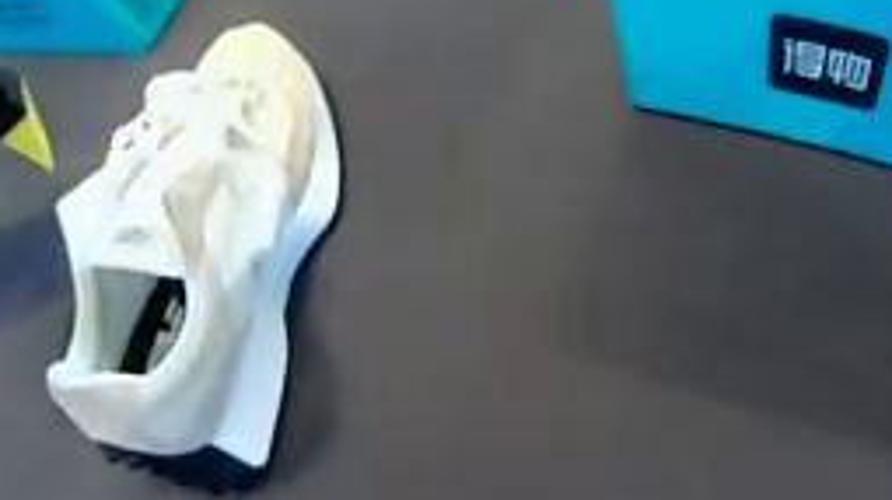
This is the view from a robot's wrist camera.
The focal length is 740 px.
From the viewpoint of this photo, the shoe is 36.0 centimetres away.
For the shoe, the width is 14.2 centimetres.
